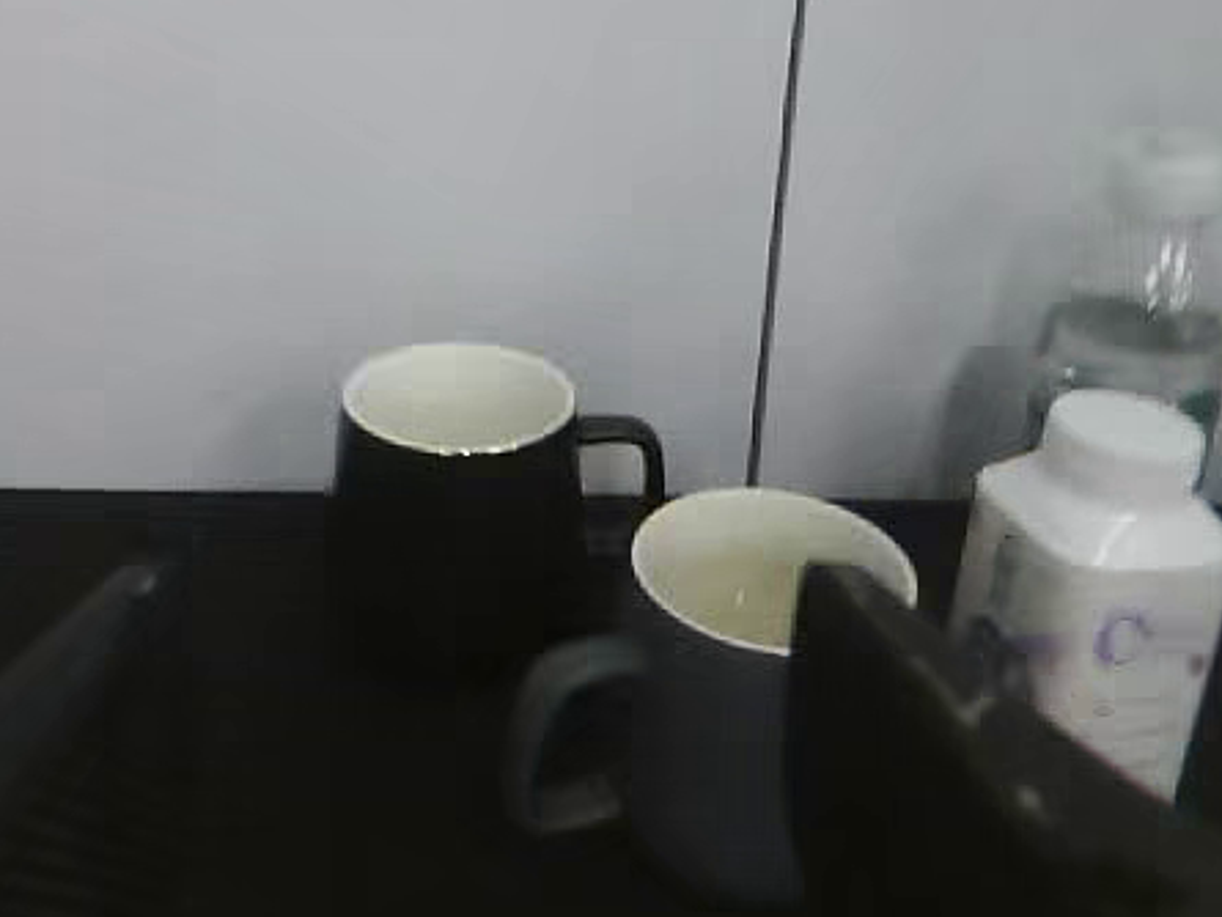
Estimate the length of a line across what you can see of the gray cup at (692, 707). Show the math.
True span ≈ 10.7 cm
Edge pixels: (639, 842), (778, 492)
Apparent span = √((778 − 639)² + (842 − 492)²) = 377 px
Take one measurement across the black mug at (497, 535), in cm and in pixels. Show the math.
True span ≈ 11.6 cm
Edge pixels: (497, 347), (497, 674)
Apparent span = 674 − 347 = 327 px
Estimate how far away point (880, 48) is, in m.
0.504
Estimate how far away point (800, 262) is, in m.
0.531
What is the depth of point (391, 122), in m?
0.516
